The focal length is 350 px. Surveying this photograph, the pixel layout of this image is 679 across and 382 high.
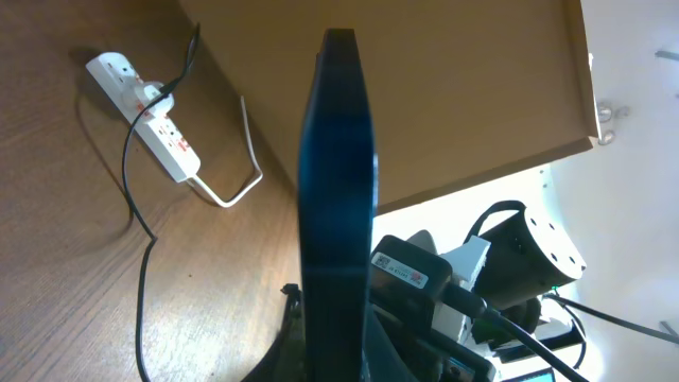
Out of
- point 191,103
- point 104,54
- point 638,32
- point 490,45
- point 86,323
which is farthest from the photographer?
point 638,32

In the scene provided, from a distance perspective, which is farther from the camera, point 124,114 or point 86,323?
point 124,114

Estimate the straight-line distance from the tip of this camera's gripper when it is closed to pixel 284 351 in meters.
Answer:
0.03

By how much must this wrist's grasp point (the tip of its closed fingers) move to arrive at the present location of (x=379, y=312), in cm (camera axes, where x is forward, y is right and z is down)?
(12.4, 2.6, 4.3)

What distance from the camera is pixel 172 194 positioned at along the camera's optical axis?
1.746 feet

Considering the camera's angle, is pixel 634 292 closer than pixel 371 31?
No

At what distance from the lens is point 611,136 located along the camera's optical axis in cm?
271.2

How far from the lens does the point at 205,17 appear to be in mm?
818

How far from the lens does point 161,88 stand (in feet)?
1.66

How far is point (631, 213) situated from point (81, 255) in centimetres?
363.5

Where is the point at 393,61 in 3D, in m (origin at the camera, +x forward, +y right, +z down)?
(0.818, 0.126, -0.311)

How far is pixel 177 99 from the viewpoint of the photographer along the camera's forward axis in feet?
2.11

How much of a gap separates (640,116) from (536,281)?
3315 millimetres

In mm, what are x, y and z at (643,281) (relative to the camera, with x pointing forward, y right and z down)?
(2938, 2616, 775)

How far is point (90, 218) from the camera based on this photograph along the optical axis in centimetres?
39.3

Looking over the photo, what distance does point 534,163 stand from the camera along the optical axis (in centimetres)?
89.9

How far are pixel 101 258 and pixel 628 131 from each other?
346.1 cm

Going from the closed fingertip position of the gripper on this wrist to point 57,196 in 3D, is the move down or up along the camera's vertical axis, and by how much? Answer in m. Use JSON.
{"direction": "up", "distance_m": 0.028}

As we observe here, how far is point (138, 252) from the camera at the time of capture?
43.4 centimetres

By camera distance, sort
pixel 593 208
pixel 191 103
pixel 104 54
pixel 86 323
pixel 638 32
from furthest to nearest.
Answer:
pixel 593 208 → pixel 638 32 → pixel 191 103 → pixel 104 54 → pixel 86 323

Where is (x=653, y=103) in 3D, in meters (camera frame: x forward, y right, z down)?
(2.590, 2.378, -0.671)

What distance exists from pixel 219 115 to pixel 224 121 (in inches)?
0.71

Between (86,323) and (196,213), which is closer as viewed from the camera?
(86,323)

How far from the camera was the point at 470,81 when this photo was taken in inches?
32.36

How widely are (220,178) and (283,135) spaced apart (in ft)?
1.01

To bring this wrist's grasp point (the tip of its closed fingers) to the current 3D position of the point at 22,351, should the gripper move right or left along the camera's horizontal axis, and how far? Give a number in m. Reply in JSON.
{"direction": "left", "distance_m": 0.270}

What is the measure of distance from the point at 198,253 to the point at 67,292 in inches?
7.97
